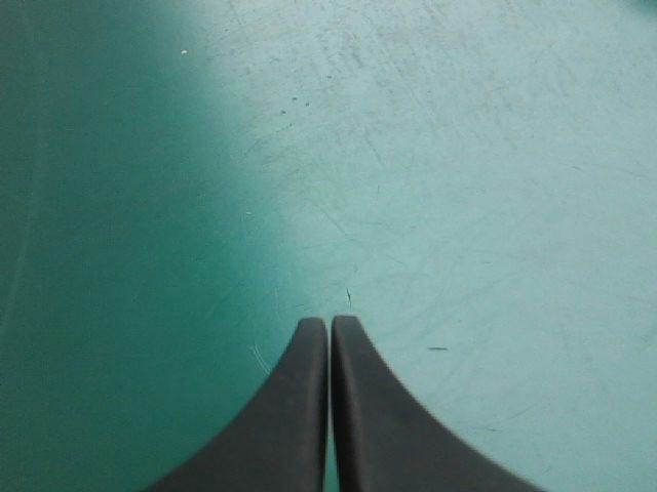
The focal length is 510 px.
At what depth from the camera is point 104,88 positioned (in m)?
0.37

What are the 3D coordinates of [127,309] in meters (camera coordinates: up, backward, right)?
(-0.048, -0.276, -0.106)

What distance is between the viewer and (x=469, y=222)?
0.28 meters

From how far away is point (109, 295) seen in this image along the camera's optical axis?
28.1 centimetres

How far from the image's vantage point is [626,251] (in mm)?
264

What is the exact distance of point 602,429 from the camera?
8.83 inches

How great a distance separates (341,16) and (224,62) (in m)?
0.10

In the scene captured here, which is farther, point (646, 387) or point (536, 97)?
point (536, 97)

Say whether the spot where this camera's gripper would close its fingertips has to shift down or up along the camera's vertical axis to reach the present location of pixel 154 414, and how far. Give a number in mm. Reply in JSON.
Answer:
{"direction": "down", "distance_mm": 62}

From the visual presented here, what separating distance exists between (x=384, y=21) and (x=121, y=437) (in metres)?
0.32

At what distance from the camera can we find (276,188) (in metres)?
0.31

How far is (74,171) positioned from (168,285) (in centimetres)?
11.2

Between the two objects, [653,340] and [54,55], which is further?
[54,55]

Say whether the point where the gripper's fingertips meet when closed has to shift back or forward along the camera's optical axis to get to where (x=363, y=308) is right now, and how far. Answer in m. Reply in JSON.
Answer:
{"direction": "forward", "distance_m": 0.143}

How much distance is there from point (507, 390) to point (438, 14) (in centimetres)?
26.7

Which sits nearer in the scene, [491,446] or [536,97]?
[491,446]

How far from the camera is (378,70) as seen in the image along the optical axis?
351 mm

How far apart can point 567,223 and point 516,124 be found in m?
0.07

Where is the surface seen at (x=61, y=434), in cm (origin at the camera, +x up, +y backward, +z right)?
(-10.2, -24.6, -12.6)

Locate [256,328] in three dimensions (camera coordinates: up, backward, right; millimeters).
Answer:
(-56, -263, -35)

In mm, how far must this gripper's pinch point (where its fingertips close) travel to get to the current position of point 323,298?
149

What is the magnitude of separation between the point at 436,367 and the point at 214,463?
7.78 inches

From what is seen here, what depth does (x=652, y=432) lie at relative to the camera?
0.728ft

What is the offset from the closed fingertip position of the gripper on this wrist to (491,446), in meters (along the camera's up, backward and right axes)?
(-0.068, -0.106, 0.072)

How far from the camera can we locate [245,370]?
253 millimetres
